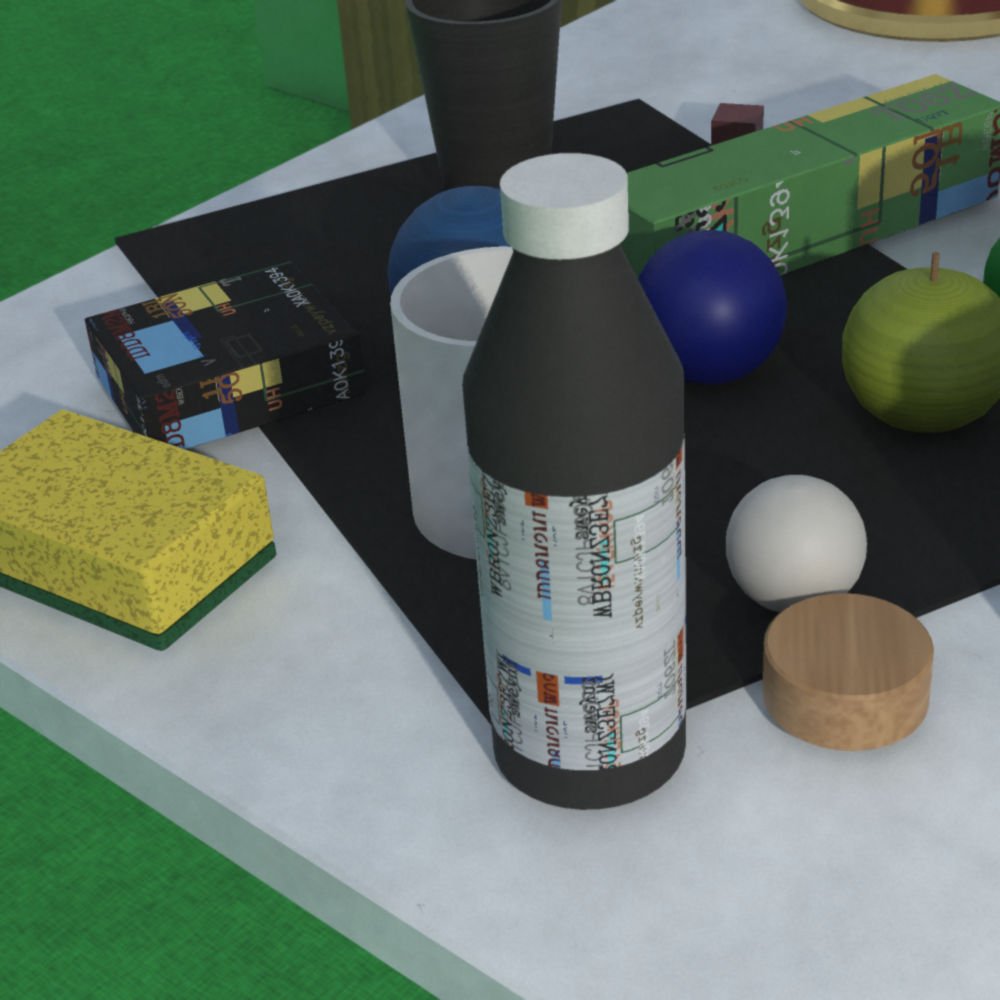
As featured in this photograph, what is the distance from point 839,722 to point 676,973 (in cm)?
9.2

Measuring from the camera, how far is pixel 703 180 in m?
0.738

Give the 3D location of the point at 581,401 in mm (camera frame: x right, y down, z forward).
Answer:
(19, -23, 442)

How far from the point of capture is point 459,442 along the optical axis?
58.7cm

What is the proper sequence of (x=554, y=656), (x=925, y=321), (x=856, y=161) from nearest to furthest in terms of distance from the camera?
(x=554, y=656), (x=925, y=321), (x=856, y=161)

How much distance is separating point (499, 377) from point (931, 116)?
39.5 cm

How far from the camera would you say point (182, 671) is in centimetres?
57.9

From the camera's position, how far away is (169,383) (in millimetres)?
666

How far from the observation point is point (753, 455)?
65.3 cm

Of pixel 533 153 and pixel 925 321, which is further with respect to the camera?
pixel 533 153

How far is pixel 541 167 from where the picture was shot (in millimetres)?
442

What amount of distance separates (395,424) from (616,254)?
255 mm

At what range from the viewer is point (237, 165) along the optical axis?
2815mm

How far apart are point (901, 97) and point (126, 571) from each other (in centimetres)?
41.1

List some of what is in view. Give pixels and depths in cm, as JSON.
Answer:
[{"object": "box", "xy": [226, 356], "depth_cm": 67.9}, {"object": "cup", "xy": [487, 82], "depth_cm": 78.0}]

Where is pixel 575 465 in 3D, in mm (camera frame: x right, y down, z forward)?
(18, -8, 448)

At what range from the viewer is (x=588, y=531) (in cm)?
45.9

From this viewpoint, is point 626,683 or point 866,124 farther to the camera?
point 866,124
